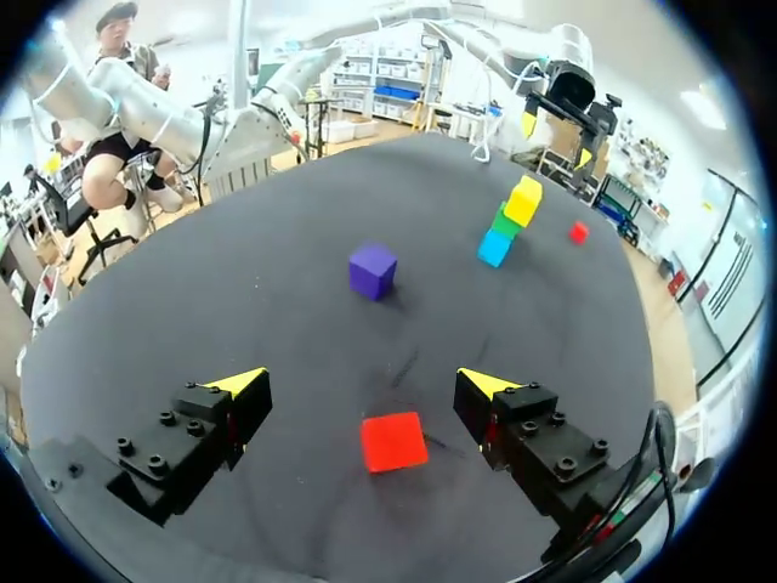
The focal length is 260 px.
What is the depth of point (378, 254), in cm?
21.2
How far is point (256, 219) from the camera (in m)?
0.283
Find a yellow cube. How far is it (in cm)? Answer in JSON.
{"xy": [522, 205], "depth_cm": 22.3}
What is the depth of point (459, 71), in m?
3.030
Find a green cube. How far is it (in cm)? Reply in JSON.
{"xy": [503, 225], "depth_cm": 25.6}
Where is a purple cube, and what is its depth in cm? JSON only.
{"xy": [373, 264], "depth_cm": 20.3}
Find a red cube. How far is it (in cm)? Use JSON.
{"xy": [392, 437], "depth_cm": 11.4}
